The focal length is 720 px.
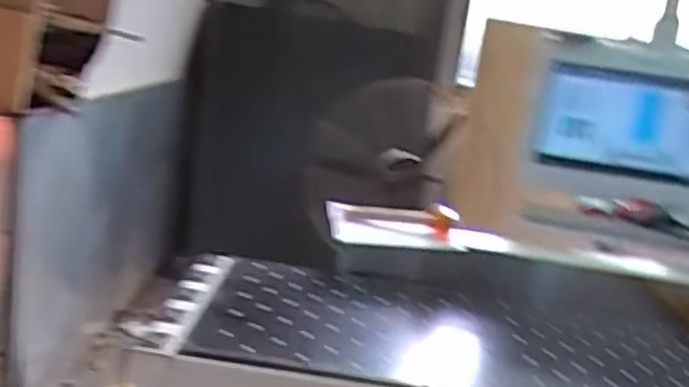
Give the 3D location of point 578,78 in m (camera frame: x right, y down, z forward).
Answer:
(0.578, -0.283, 1.781)

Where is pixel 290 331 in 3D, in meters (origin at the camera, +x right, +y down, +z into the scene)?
(-0.105, 0.269, 1.386)

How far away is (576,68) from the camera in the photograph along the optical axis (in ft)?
5.807

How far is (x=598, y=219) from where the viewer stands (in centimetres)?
184.4

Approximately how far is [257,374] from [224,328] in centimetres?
15.0

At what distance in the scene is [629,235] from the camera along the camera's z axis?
5.963 ft

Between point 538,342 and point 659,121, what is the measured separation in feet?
2.206

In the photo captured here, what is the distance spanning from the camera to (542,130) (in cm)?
187.0

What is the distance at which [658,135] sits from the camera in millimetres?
1808

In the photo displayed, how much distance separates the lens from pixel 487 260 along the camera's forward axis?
5.761 feet

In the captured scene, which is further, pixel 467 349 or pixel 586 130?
pixel 586 130

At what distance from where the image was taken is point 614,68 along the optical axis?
175.6 cm

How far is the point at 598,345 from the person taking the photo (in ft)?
4.855

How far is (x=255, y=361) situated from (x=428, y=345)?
51.4 cm

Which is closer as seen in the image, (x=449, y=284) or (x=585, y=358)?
(x=585, y=358)

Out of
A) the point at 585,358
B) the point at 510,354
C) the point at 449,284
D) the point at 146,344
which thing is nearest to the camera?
the point at 146,344

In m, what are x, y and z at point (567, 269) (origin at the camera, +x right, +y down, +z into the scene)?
(0.552, 0.189, 1.769)

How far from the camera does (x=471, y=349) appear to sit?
1.624 m

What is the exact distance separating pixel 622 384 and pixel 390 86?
4.357 ft

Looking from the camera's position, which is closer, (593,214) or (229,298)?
(229,298)

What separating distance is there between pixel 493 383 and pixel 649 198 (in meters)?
0.655

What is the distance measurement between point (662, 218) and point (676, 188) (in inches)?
3.47

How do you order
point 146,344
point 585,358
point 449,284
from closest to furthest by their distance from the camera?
point 146,344 → point 585,358 → point 449,284
